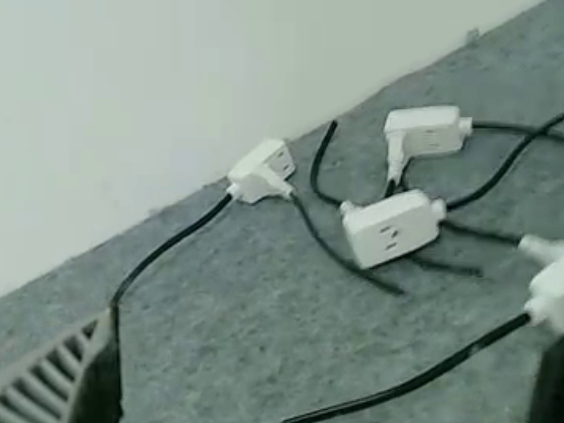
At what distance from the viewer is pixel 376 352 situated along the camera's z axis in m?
0.385

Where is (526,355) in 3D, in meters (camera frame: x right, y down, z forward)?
(0.114, 0.068, 0.356)

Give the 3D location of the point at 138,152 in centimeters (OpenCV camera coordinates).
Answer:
(-11.1, -4.6, 54.6)

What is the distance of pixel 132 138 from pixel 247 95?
0.100m

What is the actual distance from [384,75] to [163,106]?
0.645 ft

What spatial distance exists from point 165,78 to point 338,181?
0.151m

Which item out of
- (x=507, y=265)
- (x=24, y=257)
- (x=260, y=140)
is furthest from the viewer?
(x=260, y=140)

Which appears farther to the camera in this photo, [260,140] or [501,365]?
[260,140]

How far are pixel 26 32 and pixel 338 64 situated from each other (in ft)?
0.831

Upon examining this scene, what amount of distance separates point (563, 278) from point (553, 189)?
0.316ft

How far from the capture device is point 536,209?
0.433 meters

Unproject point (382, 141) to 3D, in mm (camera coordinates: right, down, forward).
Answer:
(74, -52, 542)

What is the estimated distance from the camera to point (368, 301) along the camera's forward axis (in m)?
0.416

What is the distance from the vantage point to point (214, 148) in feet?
1.885

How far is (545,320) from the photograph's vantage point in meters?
0.369

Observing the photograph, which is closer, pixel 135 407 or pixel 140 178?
pixel 135 407

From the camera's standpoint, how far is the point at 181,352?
431 mm

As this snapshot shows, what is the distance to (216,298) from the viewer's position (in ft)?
1.513

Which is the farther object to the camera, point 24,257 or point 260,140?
point 260,140

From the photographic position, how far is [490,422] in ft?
1.097

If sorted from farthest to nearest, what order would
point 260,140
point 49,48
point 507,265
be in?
1. point 260,140
2. point 49,48
3. point 507,265

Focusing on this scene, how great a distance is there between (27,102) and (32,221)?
9.3cm

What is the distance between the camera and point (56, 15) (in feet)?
1.574
